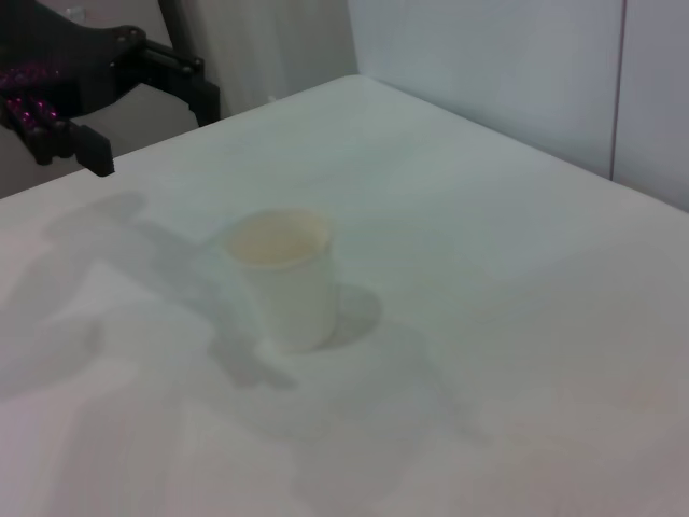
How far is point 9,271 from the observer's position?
0.596 meters

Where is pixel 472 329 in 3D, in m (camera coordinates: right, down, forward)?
(0.084, 0.048, 0.454)

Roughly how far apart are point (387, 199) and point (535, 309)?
0.201 metres

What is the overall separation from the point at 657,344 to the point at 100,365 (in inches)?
14.98

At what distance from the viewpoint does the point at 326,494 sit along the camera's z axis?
361mm

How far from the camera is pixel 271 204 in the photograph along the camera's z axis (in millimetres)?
636

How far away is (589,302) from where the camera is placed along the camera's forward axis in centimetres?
46.0

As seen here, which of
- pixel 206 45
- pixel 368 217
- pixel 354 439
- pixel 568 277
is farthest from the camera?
pixel 206 45

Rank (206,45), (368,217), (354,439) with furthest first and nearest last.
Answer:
(206,45), (368,217), (354,439)

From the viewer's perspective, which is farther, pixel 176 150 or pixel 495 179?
pixel 176 150

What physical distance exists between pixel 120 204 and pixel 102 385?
270 mm

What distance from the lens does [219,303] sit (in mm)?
517

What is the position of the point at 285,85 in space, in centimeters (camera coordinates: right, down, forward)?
(-16.4, -43.6, 163.0)

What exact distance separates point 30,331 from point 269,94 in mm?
1313

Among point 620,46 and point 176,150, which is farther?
point 176,150

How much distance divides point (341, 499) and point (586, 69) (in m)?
0.414

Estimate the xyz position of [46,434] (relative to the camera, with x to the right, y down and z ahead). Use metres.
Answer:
(-0.197, 0.113, 0.426)

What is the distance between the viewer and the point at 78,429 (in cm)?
42.7

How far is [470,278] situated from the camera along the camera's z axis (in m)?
0.500

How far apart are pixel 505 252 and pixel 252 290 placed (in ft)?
0.693

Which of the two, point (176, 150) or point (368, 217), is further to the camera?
point (176, 150)

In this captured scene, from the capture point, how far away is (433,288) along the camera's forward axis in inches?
19.54

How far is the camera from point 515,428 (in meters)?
0.381
